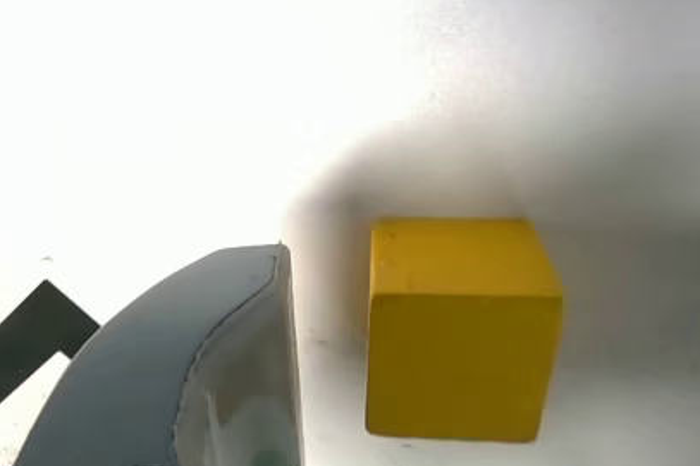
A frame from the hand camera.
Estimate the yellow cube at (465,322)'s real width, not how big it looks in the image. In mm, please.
Looks like 38 mm.

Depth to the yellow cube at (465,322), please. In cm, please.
Approximately 14 cm.

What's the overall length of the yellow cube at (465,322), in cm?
I'd say 5 cm.

